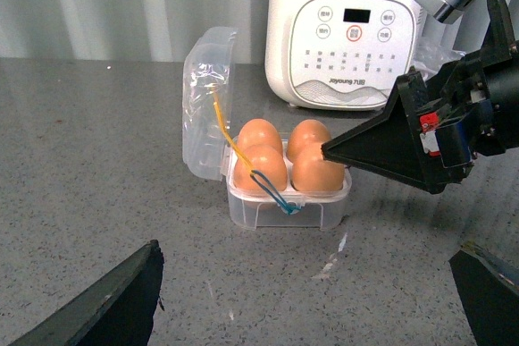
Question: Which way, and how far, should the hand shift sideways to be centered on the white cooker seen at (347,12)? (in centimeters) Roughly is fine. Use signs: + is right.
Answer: +8

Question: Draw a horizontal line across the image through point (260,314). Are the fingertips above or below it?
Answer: above

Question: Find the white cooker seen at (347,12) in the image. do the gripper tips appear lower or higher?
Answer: lower

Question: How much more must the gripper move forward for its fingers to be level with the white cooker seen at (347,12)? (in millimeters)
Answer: 379

